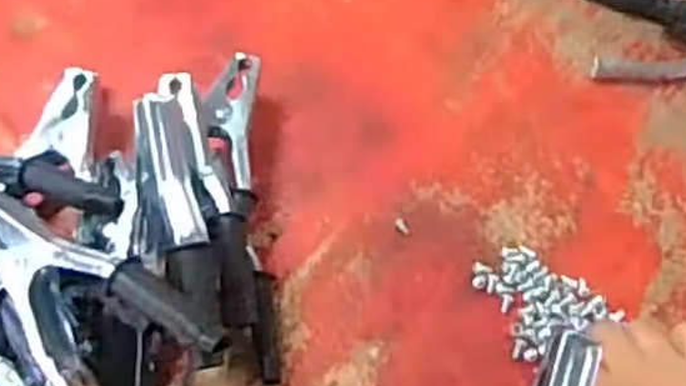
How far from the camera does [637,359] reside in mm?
451

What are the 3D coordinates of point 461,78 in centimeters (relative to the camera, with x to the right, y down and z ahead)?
(8.1, -7.8, 60.0)

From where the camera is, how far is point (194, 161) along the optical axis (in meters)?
0.514

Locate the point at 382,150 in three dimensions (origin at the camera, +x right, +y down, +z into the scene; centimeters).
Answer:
(2.7, -2.8, 58.2)

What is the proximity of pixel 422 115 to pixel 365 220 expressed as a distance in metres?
0.082

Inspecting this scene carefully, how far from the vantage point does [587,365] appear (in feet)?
1.236

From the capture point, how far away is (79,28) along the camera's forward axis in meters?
0.628

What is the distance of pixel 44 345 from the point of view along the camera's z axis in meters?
0.459

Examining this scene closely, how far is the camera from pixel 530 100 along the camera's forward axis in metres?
0.596

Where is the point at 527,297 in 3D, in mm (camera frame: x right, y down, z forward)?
(112, 62, 541)

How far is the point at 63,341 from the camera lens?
0.469 metres

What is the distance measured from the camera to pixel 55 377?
455 millimetres

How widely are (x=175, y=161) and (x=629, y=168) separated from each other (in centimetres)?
29.0

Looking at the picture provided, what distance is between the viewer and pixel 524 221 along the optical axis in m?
0.565

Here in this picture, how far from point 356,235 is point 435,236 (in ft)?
0.160
